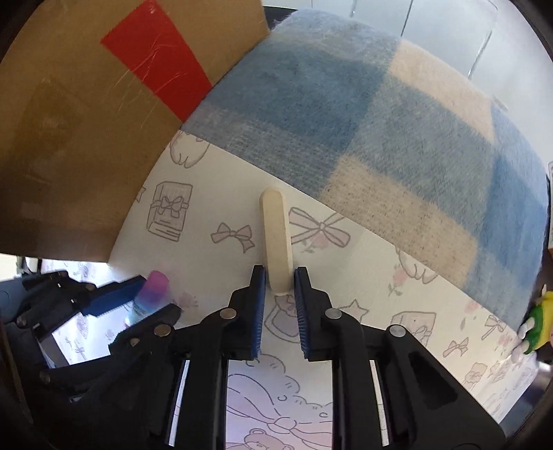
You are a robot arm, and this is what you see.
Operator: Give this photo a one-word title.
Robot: Reaching
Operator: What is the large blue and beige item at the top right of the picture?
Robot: A checked cloth
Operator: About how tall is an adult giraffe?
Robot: About 5 metres
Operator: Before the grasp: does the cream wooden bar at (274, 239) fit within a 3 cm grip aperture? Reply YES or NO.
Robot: YES.
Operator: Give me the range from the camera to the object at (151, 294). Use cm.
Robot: It's roughly 13 cm from the lens.
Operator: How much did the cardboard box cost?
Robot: Can't tell from the photo
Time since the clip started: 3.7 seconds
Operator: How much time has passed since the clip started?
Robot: 3.7 seconds have passed since the clip started.
